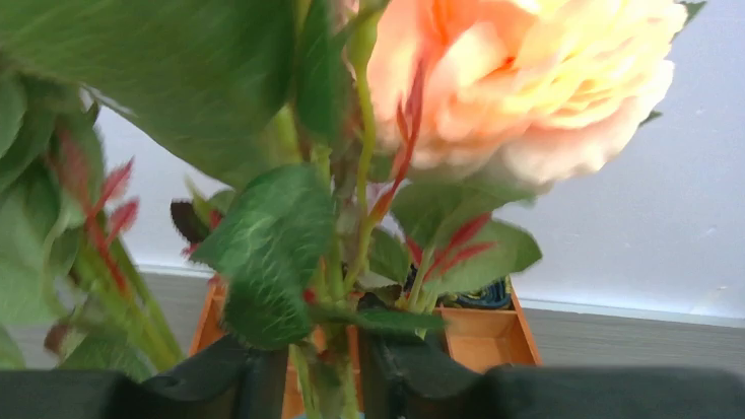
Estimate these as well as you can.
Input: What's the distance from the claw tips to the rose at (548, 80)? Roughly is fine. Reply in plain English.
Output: Something like 94 mm.
